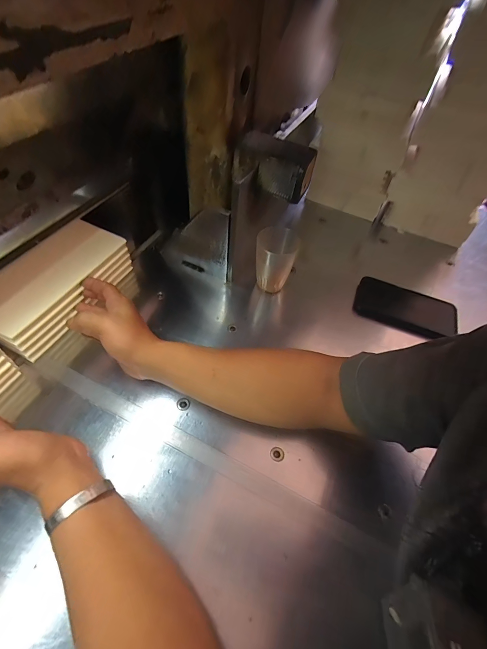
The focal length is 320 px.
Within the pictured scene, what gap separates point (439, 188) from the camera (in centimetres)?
56.9

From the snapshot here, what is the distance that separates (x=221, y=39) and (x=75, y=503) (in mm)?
482

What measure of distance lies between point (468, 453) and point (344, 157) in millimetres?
547

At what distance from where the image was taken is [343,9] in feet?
1.520

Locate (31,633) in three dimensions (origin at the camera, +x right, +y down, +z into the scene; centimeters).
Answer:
(-18.9, 27.5, 28.2)

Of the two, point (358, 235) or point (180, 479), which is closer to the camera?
point (180, 479)

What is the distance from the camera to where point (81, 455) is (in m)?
0.328

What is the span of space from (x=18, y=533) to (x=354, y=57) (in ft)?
2.737

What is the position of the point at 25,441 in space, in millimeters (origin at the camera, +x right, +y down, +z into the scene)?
(-199, 107, 288)

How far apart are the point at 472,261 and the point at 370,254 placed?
0.187 m

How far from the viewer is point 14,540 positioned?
31.8 centimetres

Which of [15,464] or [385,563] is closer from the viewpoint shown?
[15,464]

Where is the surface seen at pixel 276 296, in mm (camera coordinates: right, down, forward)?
(56, -49, 545)

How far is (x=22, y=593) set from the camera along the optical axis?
0.297m

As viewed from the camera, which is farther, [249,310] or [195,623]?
[249,310]

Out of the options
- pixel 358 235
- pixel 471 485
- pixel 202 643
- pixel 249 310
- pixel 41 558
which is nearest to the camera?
pixel 471 485

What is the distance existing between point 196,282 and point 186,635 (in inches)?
18.55

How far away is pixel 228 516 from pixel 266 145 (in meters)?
0.472

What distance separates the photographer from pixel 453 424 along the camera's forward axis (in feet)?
0.781

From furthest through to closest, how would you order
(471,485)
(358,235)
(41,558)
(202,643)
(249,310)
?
(358,235)
(249,310)
(41,558)
(202,643)
(471,485)

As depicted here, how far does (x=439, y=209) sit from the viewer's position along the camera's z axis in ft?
1.945

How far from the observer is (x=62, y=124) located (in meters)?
0.292

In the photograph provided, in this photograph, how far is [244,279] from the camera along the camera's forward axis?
54.5 centimetres
